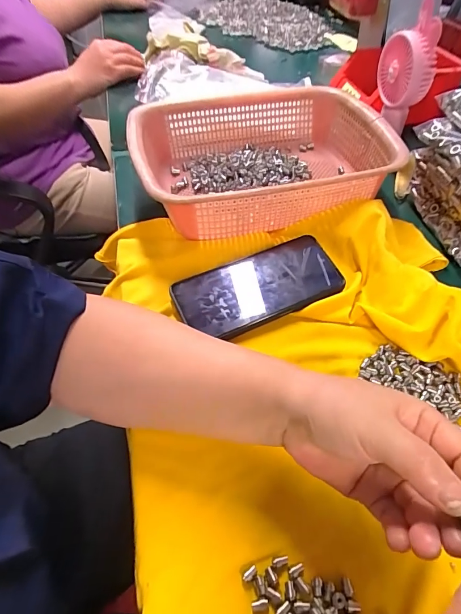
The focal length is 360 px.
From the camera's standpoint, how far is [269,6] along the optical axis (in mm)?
1017

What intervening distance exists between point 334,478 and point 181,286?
8.94 inches

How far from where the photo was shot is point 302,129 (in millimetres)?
537

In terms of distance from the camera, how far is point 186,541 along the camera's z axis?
0.751 feet

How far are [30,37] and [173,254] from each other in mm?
685

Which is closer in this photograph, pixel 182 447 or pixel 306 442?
pixel 306 442

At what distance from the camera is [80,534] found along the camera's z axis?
406 millimetres

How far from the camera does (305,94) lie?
1.621 feet

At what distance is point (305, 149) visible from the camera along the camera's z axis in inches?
20.99

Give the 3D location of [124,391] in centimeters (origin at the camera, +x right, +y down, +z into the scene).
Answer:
(-6.7, 5.8, 23.7)

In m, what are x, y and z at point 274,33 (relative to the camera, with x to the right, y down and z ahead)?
(0.118, -0.644, 0.914)

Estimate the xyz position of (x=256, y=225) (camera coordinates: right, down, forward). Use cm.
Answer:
(3.3, -8.4, 39.8)

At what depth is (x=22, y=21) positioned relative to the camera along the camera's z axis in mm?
795

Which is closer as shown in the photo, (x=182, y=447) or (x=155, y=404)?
(x=155, y=404)

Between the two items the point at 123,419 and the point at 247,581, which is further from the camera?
the point at 123,419

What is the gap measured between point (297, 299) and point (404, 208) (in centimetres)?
24.1

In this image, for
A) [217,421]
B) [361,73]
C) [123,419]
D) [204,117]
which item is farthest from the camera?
[361,73]

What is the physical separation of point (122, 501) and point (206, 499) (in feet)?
0.72

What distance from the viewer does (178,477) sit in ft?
0.84

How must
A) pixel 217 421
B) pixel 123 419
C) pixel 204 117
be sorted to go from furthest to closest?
pixel 204 117
pixel 123 419
pixel 217 421

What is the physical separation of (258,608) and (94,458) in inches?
11.50

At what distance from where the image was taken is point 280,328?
34.0 cm

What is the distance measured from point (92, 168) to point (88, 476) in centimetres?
79.2
